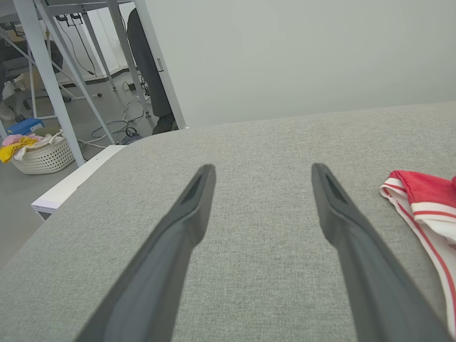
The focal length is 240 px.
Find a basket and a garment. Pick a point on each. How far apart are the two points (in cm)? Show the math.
Basket: at (48, 159), depth ≈ 116.5 cm
Garment: at (6, 151), depth ≈ 111.0 cm
Difference across the image ≈ 17.5 cm
Depth difference = 116.5 - 111.0 = 5.5 cm
Distance = √(difference across the image² + depth difference²) = √(17.5² + 5.5²) = 18.3 cm
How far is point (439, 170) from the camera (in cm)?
26.4
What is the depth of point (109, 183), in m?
0.38
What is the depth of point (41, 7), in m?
1.01
